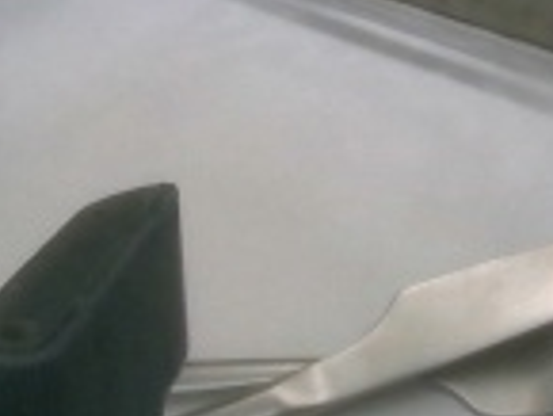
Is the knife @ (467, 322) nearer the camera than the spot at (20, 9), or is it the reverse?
the knife @ (467, 322)
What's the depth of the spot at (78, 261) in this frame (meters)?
about 0.082 m
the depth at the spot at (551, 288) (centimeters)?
about 19.8 cm
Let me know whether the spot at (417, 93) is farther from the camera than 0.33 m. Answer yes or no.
no
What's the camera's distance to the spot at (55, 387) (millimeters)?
about 68 mm
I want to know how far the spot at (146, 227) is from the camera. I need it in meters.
about 0.089 m
